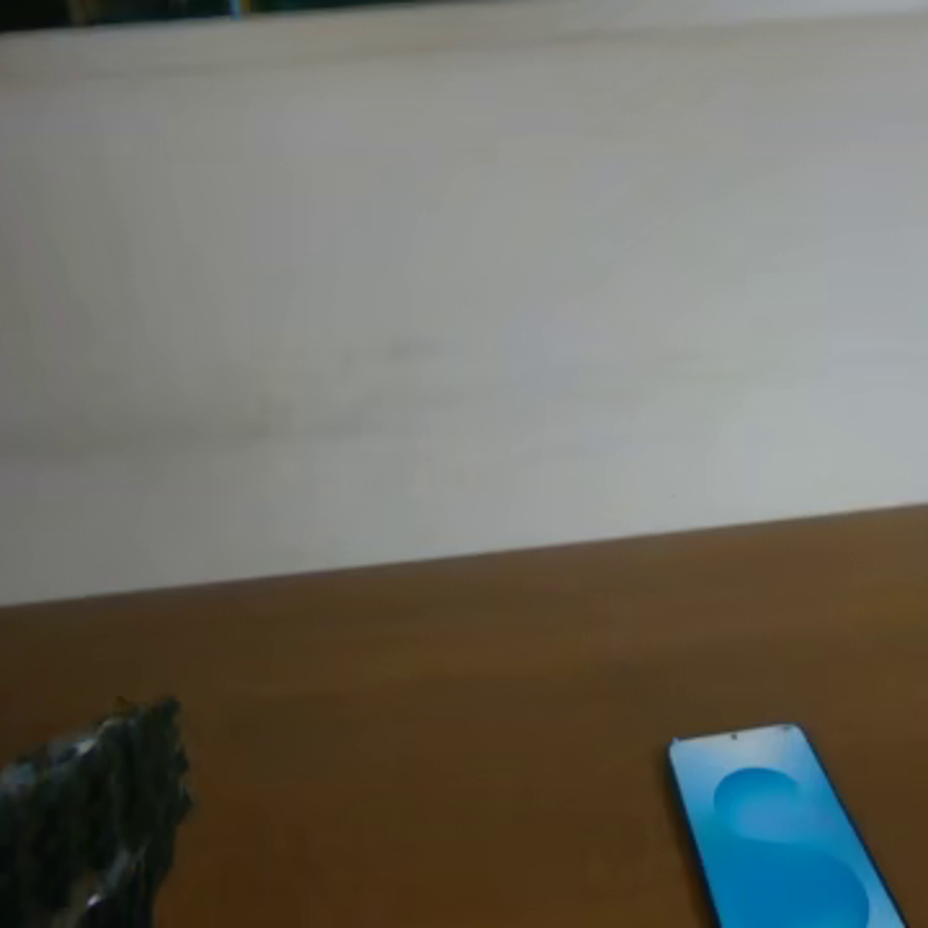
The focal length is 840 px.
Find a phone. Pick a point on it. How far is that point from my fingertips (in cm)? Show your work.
Where the fingertips would meet: pixel (574, 762), depth ≈ 9.5 cm
Phone: pixel (790, 864), depth ≈ 37.0 cm
Forward = object depth - fingertip depth = 37.0 - 9.5 = 27.5 cm
Right of the fingertips ≈ 9.3 cm
Down from the fingertips ≈ 14.3 cm
Straight-line distance = √(forward² + right² + down²) = √(27.5² + 9.3² + 14.3²) = 32.4 cm
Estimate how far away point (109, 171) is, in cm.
52.8
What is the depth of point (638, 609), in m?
0.576
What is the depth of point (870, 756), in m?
0.435
